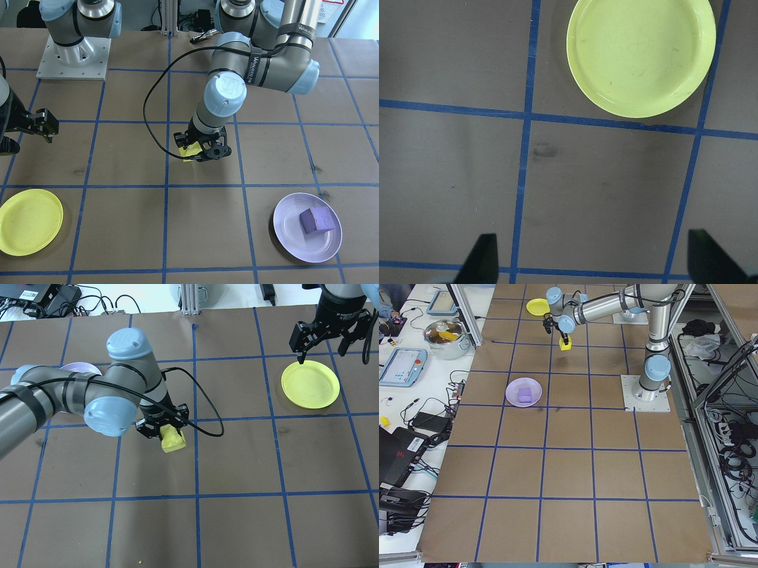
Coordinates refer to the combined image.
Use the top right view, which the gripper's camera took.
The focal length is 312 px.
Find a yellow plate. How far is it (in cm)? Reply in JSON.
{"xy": [641, 37], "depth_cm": 39.2}
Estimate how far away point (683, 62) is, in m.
0.402
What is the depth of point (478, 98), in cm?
40.0
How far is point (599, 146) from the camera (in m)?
0.428
